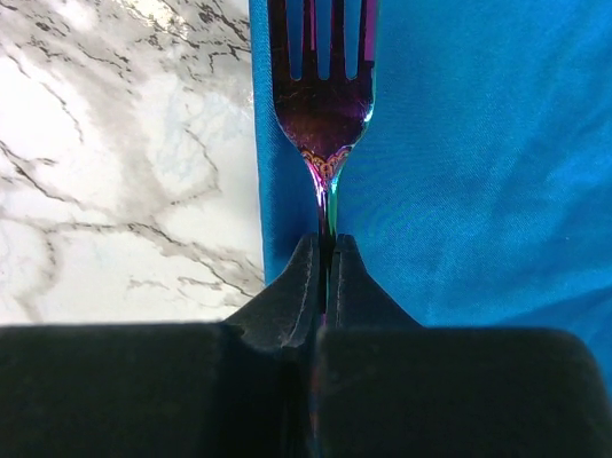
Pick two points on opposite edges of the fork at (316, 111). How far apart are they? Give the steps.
Real size ≈ 2.5 cm
Edges: (275, 111), (371, 111)
Size in pixels = 371 - 275 = 96 px
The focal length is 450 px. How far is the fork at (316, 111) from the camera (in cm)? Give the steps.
Depth = focal length * real size / size in pixels = 450 * 2.5 / 96 = 11.7 cm
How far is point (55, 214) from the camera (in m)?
0.152
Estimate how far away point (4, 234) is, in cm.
15.5
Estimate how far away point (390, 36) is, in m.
0.125
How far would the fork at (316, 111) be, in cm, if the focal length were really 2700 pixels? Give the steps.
Depth = focal length * real size / size in pixels = 2700 * 2.5 / 96 = 70.3 cm
